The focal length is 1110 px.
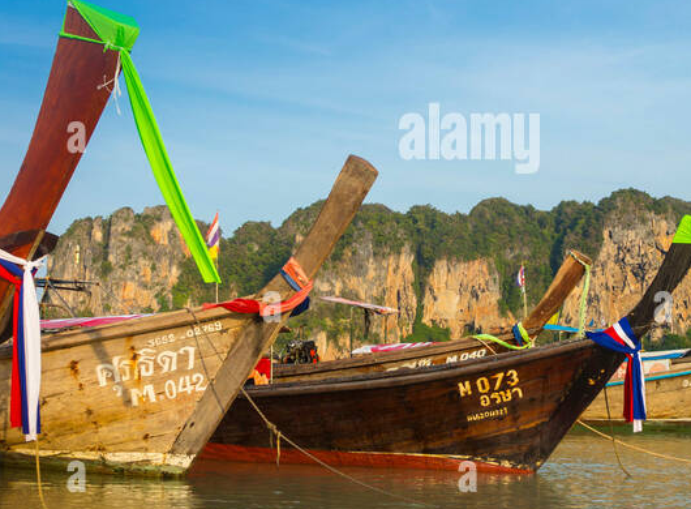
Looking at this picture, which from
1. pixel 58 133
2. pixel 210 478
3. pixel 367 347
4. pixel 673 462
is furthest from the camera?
pixel 367 347

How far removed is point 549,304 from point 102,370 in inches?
351

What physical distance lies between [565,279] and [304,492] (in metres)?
8.72

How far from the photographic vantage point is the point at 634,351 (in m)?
13.8

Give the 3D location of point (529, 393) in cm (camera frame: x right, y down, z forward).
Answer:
(242, 182, 1450)

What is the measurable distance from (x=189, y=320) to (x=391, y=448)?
3582mm

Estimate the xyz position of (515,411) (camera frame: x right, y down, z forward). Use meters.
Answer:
(2.25, 2.06, 14.61)

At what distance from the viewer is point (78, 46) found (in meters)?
10.2

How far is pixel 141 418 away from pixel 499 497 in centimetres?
424

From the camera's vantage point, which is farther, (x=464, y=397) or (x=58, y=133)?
(x=464, y=397)

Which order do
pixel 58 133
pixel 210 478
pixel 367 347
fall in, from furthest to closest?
pixel 367 347 → pixel 210 478 → pixel 58 133

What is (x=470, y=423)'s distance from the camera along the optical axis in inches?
579

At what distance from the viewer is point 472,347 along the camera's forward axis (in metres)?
17.7

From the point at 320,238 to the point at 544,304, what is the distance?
7166 mm

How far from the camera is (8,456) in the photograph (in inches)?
571

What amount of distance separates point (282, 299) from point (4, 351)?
4.04 meters

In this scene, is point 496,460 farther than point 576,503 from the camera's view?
Yes

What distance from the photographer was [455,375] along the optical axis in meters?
14.5

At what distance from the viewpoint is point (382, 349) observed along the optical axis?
69.7 feet

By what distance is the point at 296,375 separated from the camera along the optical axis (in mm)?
18730

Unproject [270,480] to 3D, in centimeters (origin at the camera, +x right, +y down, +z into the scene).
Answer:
(-89, 277, 1401)

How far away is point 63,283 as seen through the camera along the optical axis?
1703 cm

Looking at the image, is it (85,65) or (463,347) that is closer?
(85,65)
